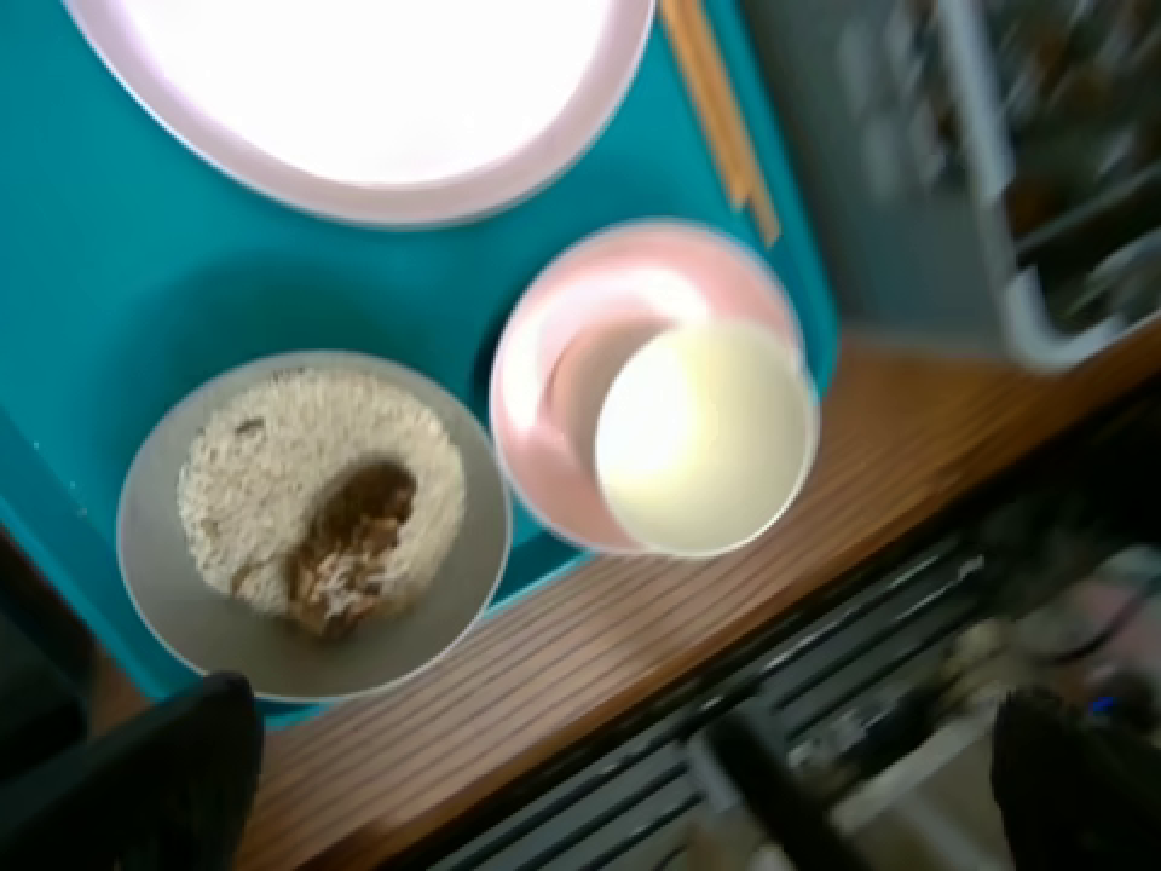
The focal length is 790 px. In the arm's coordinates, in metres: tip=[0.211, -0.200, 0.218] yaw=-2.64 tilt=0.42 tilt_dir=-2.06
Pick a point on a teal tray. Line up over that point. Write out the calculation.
Teal tray: at (83, 274)
Where the gripper would land: (427, 408)
Offset right in the picture ~ -0.105 m
Offset up in the picture ~ 0.047 m
Picture right, in the arm's axes = (cos(yaw), sin(yaw)) = (cos(-2.64), sin(-2.64)) = (-0.877, -0.481)
Picture up, in the arm's axes = (-sin(yaw), cos(yaw)) = (0.481, -0.877)
Move = offset right * picture right + offset up * picture up = -0.105 * (-0.877, -0.481) + 0.047 * (0.481, -0.877) = (0.115, 0.009) m
Goal = tip + move = (0.211, -0.200) + (0.115, 0.009) = (0.326, -0.191) m
Distance to move = sqrt(0.115**2 + 0.009**2) = 0.115 m
Lined up to begin with (within 0.02 m)? 0.115 >= 0.02, so no
